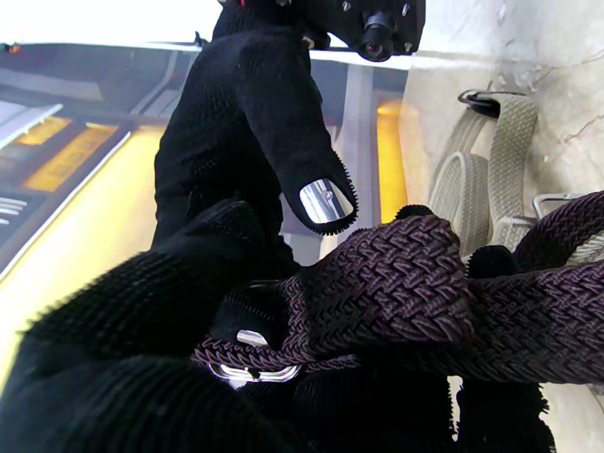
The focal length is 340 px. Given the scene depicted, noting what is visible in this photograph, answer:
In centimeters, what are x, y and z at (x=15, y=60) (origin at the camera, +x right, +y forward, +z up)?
(-77.1, 99.1, 44.9)

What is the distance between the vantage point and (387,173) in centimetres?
76.2

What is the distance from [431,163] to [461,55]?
169 mm

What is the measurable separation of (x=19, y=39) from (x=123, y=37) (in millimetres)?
312

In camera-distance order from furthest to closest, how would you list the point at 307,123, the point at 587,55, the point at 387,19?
the point at 587,55 → the point at 387,19 → the point at 307,123

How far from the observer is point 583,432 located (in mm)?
193

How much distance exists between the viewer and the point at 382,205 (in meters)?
0.702

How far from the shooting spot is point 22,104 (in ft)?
2.762

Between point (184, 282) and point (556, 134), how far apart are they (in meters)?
0.290

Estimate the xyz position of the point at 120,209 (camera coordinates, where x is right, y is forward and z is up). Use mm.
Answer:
(-322, 639, 29)

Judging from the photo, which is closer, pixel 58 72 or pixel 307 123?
pixel 307 123

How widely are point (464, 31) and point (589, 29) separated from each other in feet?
0.891

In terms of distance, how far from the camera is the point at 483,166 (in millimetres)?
343

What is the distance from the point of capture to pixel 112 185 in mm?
681

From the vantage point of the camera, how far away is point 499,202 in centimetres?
27.3

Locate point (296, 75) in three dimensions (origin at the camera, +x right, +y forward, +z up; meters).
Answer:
(-0.002, 0.122, 0.053)

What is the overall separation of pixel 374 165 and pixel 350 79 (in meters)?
0.325

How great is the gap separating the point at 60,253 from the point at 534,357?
65.1 cm

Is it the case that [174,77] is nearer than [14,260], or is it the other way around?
[14,260]

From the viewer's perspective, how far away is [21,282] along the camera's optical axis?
523mm

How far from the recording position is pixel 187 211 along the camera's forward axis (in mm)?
156

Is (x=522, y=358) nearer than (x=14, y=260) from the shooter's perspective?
Yes

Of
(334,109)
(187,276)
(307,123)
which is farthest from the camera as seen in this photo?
(334,109)
